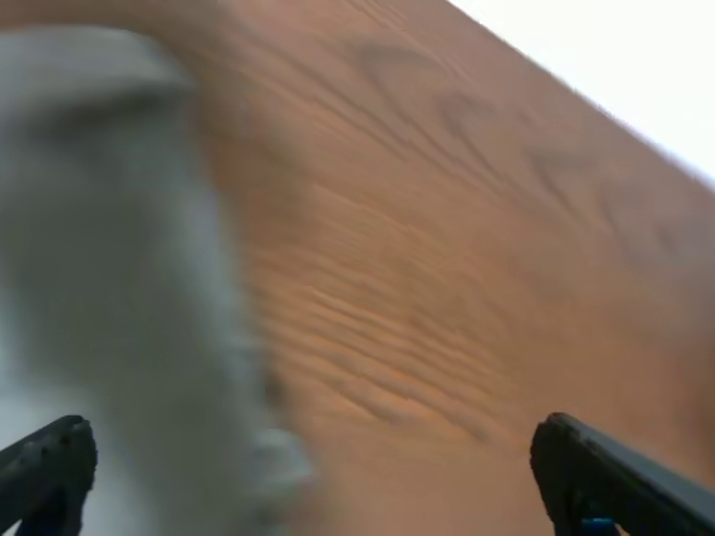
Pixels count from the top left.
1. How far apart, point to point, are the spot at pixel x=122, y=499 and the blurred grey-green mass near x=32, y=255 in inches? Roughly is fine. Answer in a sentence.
The estimated distance from the blurred grey-green mass near x=32, y=255 to the spot at pixel x=122, y=499 is 4 in.
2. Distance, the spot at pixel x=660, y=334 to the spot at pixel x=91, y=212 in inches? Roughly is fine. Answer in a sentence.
The distance separating the spot at pixel x=660, y=334 and the spot at pixel x=91, y=212 is roughly 21 in.
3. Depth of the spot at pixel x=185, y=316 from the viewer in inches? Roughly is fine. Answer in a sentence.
The photo places the spot at pixel x=185, y=316 at a depth of 9 in.
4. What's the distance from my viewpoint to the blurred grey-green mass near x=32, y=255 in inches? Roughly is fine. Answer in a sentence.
The blurred grey-green mass near x=32, y=255 lies at roughly 7 in from the camera.
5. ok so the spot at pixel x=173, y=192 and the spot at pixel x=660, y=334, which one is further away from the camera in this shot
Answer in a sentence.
Ranking the spot at pixel x=173, y=192 and the spot at pixel x=660, y=334 by depth, the farther comes out as the spot at pixel x=660, y=334.
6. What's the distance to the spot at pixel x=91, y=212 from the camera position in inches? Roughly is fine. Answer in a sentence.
From the lens, the spot at pixel x=91, y=212 is about 8 in away.
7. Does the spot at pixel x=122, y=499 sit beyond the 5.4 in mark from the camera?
yes
